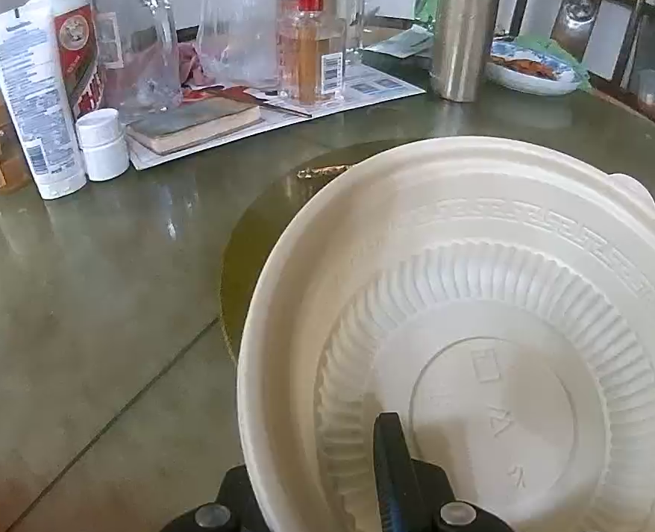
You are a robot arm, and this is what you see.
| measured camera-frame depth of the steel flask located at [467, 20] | 0.41 metres. |
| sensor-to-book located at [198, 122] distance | 0.37 metres. |
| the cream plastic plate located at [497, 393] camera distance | 0.13 metres. |
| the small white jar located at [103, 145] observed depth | 0.32 metres. |
